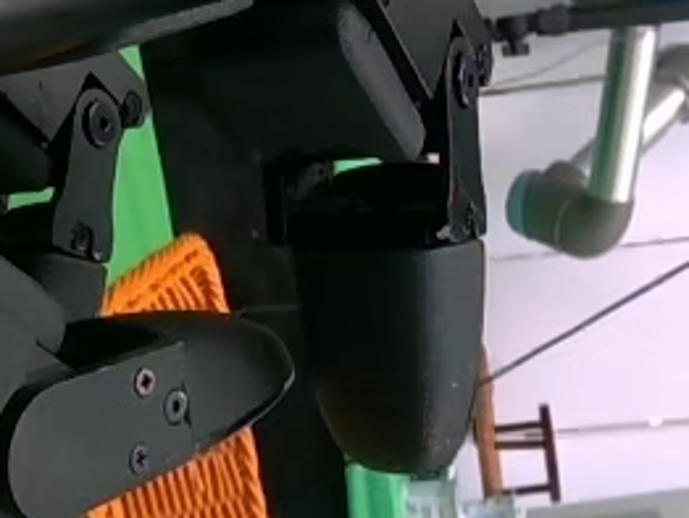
Operator: How far away does the spot at (627, 253) sit from the point where this was shot? Use m.
Robot: about 2.17 m
Operator: I'm wondering how far the spot at (422, 516) is from the spot at (682, 82). Use m.
Robot: about 1.02 m
Operator: In the actual world, the spot at (627, 253) is how far from the spot at (571, 471)? Use m.
Robot: about 0.49 m
Operator: Report the depth value at the spot at (422, 516). Use m.
Robot: about 1.12 m
Operator: Determine whether the spot at (603, 429) is located at a distance greater than 1 m from the camera.
Robot: yep
Operator: What's the camera's distance to the spot at (682, 82)? Use m.
Robot: about 1.78 m
Operator: What depth does the camera see the spot at (529, 440) at? Use m.
Robot: about 1.36 m
